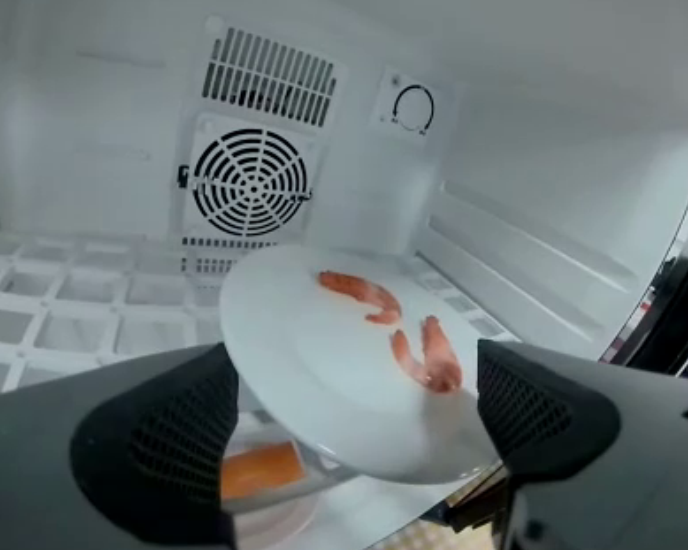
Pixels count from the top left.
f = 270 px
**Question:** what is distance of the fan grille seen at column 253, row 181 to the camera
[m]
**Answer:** That's 0.168 m.

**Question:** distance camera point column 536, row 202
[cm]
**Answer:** Estimated at 16.6 cm.

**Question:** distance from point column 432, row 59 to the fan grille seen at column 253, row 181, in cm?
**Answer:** They're about 16.8 cm apart.

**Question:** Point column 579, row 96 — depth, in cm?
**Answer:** Roughly 10.6 cm from the viewpoint.

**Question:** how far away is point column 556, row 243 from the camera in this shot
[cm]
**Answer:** It's about 15.9 cm away.

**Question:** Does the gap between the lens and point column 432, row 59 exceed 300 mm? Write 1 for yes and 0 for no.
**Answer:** 0

